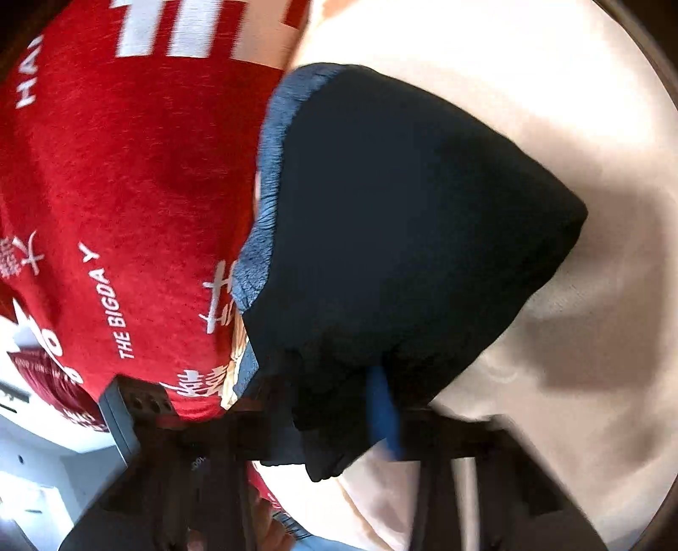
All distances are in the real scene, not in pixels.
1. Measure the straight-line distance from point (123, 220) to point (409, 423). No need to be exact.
0.29 meters
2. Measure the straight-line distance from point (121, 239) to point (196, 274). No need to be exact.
0.10 meters
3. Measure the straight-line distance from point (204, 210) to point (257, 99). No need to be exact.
0.11 meters
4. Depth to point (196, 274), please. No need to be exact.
It's roughly 0.28 meters from the lens.
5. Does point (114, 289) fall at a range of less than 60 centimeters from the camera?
yes
